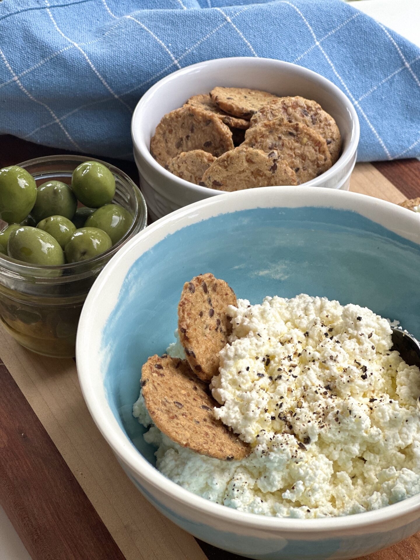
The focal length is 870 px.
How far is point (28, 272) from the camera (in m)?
0.347
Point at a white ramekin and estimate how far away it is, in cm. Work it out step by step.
Pixel: (232, 75)
Opposite edges: (133, 143), (345, 96)
Size in the image = √((345 - 133)² + (143 - 96)²) = 217 px
Physical size ≈ 10.6 cm
Distance = focal length · physical size / size in the image = 870 · 10.6 / 217 = 42.5 cm
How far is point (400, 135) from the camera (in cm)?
45.7
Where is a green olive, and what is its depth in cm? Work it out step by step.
Pixel: (35, 247)
Opposite edges: (9, 238), (64, 256)
Size in the image = √((64 - 9)² + (256 - 238)²) = 58 px
Physical size ≈ 2.3 cm
Distance = focal length · physical size / size in the image = 870 · 2.3 / 58 = 34.5 cm
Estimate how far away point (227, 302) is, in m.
0.347
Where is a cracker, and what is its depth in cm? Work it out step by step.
Pixel: (205, 323)
Opposite edges: (203, 379), (207, 274)
Size in the image = √((207 - 203)² + (379 - 274)²) = 105 px
Physical size ≈ 4.0 cm
Distance = focal length · physical size / size in the image = 870 · 4.0 / 105 = 33.1 cm
